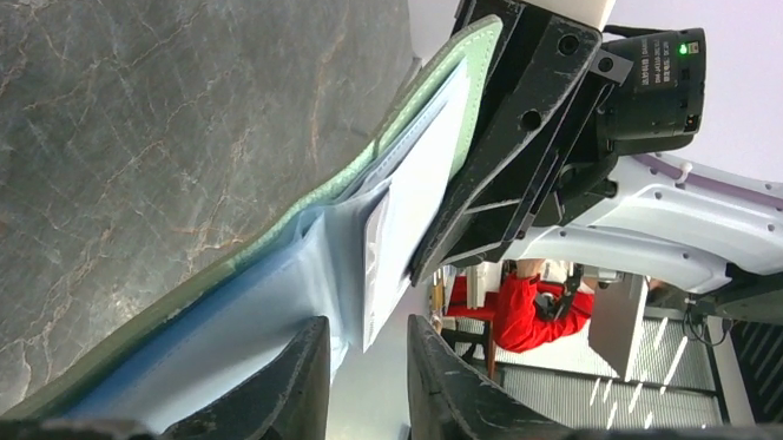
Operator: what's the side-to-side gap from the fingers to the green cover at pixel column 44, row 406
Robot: Left 57 mm.
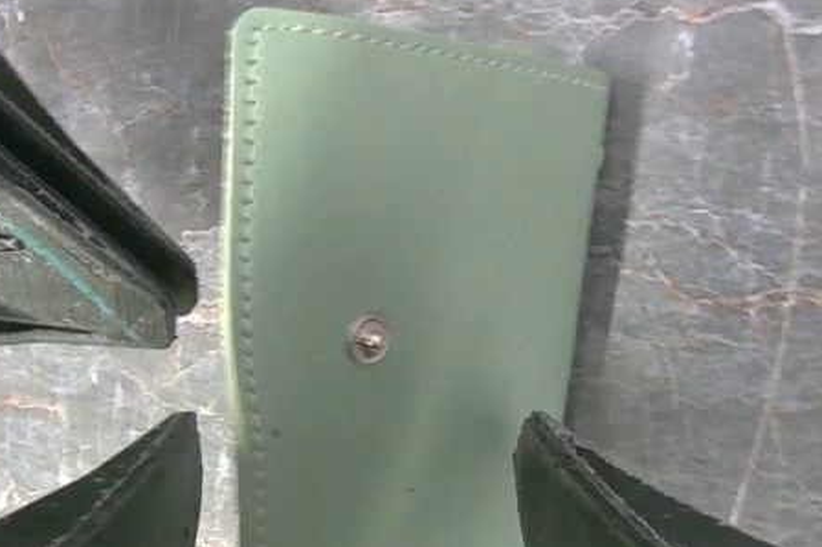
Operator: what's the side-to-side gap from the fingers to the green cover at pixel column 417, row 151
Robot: Right 10 mm.
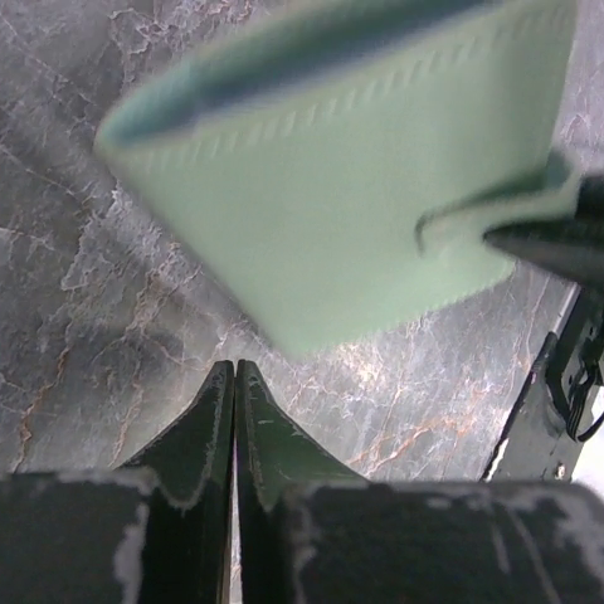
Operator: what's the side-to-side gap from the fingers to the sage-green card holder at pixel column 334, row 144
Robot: Right 18 mm.
